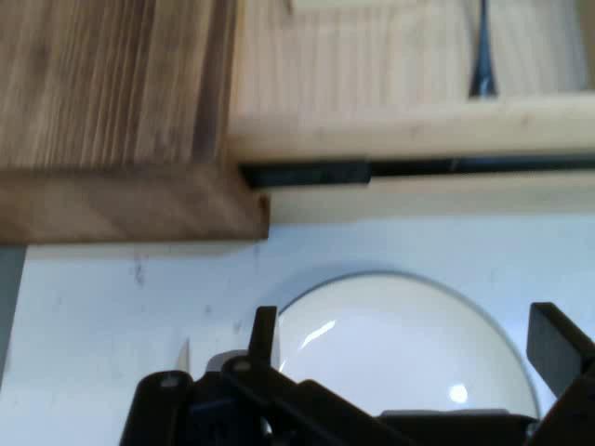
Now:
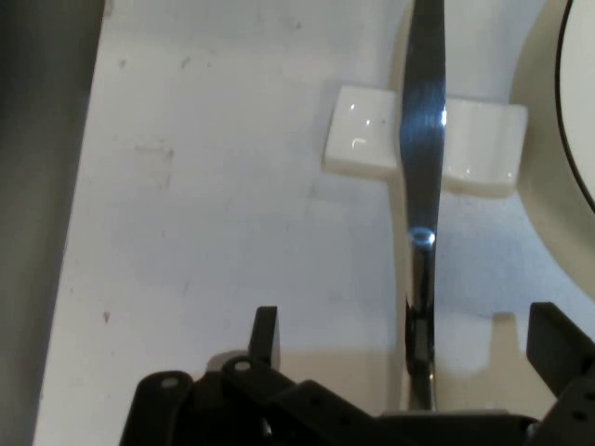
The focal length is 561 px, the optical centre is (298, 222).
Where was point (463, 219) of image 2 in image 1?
out of view
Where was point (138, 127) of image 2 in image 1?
out of view
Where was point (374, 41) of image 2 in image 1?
hidden
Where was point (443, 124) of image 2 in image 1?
out of view
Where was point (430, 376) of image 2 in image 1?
out of view
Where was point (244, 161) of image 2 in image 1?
out of view
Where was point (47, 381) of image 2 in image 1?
out of view
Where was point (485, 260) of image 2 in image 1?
out of view
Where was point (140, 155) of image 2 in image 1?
out of view
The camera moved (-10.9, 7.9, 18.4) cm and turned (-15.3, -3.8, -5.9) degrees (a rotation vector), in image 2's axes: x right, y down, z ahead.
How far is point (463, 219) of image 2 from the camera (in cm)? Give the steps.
Same point in image 1: out of view, so can't triangulate
Estimated depth ≈ 22.7 cm
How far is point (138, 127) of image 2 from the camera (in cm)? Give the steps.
Same point in image 1: out of view, so can't triangulate
Estimated depth ≈ 26.4 cm
